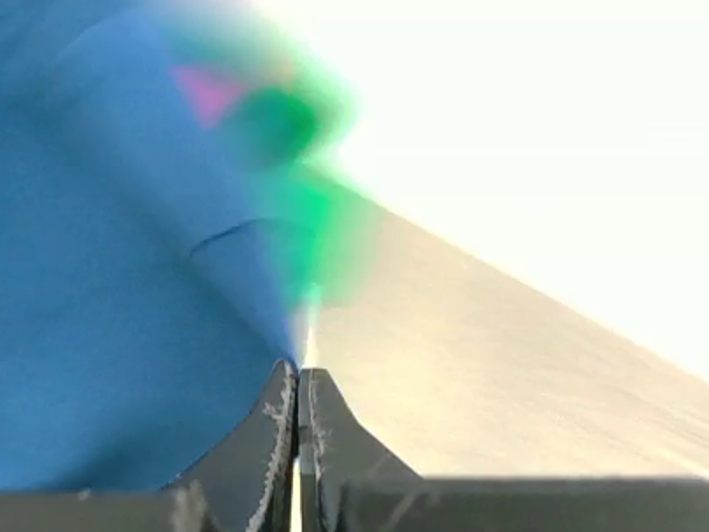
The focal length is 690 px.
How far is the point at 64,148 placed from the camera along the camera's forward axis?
40.1cm

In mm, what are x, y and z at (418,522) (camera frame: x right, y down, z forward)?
(3, 13, 33)

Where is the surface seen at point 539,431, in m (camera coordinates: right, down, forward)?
(0.142, 0.127, 0.532)

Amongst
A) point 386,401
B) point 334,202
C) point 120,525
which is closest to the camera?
point 120,525

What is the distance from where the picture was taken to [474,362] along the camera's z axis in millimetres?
537

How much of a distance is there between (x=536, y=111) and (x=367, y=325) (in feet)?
0.643

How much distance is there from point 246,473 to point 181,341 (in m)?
0.298

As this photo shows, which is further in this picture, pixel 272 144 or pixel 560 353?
pixel 560 353

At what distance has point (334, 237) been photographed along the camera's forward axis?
54.2 centimetres

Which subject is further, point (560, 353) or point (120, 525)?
point (560, 353)

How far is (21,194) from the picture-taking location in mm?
389

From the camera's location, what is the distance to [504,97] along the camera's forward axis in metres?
0.430

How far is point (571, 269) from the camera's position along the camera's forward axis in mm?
552

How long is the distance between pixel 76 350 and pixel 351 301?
0.221 metres

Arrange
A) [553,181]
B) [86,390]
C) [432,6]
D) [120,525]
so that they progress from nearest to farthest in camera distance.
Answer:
1. [120,525]
2. [86,390]
3. [432,6]
4. [553,181]

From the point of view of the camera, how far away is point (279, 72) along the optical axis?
492 millimetres

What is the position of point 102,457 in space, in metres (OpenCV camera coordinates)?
(-0.130, 0.098, 0.344)

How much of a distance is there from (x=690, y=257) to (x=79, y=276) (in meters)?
0.399

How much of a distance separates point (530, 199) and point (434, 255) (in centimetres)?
9.4

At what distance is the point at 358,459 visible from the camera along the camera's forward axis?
0.299ft

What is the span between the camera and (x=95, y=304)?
37.3 cm

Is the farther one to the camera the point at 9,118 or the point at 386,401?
the point at 386,401

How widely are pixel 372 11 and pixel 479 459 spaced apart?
32.0 cm
